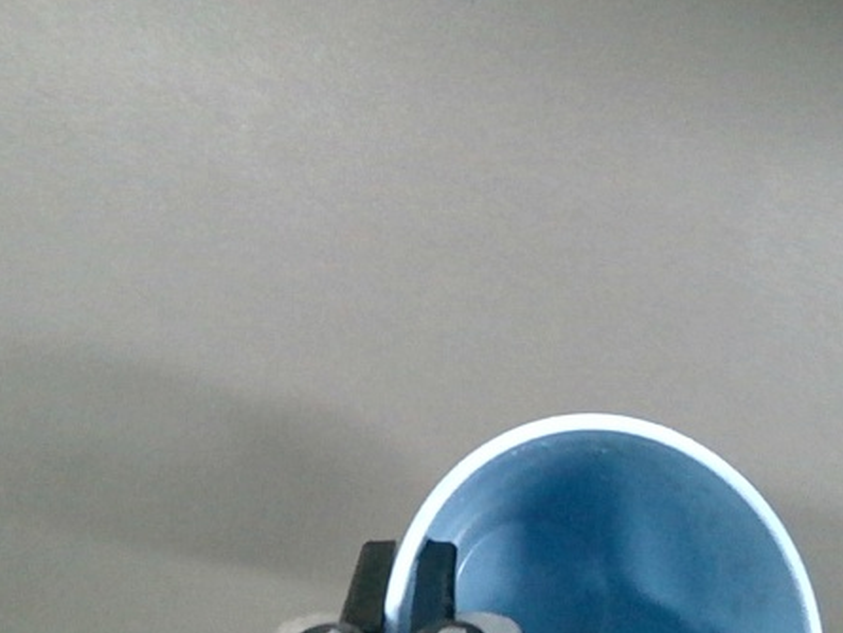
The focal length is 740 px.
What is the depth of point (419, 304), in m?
0.34
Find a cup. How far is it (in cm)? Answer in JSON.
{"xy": [612, 605], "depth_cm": 20.5}
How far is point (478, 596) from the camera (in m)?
0.22
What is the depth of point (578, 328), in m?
0.34
